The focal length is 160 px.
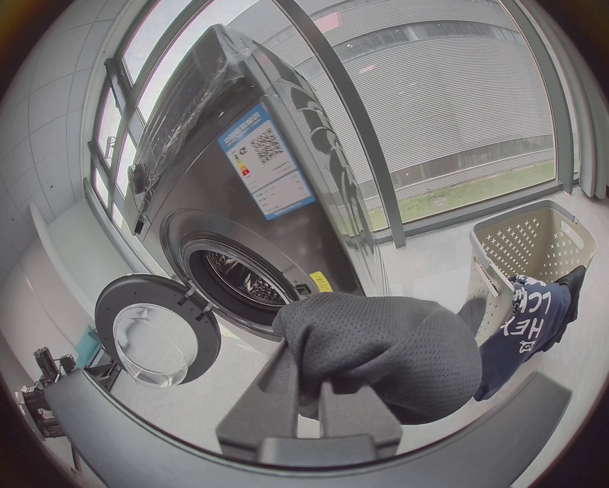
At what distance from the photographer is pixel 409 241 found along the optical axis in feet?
2.837

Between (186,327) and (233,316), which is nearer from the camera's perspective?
(186,327)

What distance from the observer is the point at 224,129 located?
14.0 cm

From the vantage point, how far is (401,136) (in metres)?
0.675

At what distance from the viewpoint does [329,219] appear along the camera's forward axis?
0.583 ft

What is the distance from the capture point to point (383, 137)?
2.334ft

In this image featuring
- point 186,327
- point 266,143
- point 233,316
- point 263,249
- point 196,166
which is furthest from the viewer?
point 233,316

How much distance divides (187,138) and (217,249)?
0.185m

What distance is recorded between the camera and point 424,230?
0.836 m

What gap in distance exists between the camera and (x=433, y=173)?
728 mm

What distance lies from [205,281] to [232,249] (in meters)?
0.266

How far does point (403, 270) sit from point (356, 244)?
66.7 cm

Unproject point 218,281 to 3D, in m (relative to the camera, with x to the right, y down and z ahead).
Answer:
(-0.279, 0.123, 0.490)

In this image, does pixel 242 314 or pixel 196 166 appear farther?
pixel 242 314

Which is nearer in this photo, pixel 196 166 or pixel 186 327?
pixel 196 166

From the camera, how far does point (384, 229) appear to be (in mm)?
962

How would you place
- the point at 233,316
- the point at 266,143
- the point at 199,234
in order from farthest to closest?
the point at 233,316, the point at 199,234, the point at 266,143

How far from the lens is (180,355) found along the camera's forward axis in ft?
1.210

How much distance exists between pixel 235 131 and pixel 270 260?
185mm

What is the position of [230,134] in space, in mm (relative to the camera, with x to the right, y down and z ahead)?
(-77, -113, 142)

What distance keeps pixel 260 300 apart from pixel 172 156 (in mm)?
473

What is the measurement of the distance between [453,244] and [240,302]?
1.016 meters

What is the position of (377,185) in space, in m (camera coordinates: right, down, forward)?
(0.343, -0.277, 0.720)
